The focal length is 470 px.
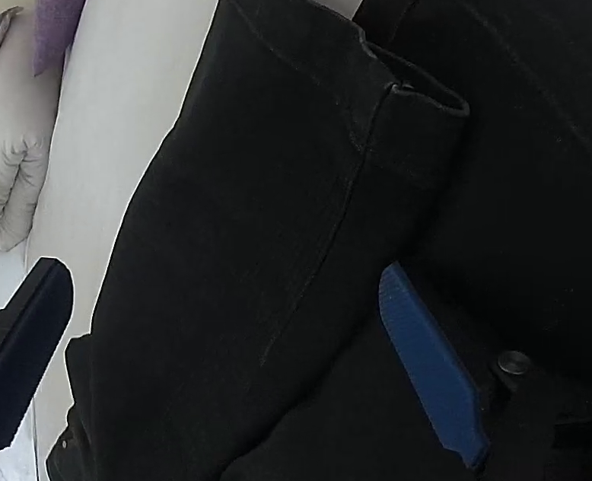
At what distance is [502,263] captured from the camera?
157 millimetres

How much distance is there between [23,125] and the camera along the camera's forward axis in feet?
3.43

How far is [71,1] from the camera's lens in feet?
3.09

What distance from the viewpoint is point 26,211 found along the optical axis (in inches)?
47.91

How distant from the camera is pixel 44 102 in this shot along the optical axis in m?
1.09

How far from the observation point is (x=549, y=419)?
0.221 ft

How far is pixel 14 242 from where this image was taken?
53.42 inches
